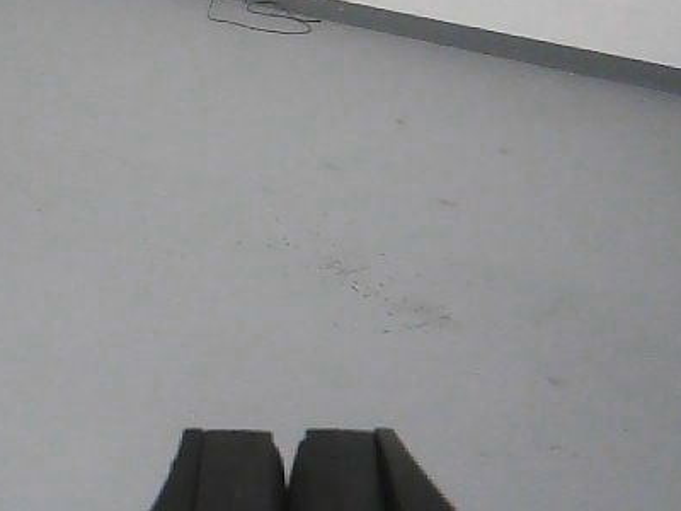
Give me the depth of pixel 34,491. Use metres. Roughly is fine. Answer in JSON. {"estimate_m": 1.2}
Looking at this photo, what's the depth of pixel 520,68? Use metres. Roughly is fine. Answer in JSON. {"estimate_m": 3.5}
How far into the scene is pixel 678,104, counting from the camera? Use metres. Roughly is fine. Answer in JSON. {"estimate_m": 3.2}
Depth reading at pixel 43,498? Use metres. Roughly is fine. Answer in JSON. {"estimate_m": 1.2}
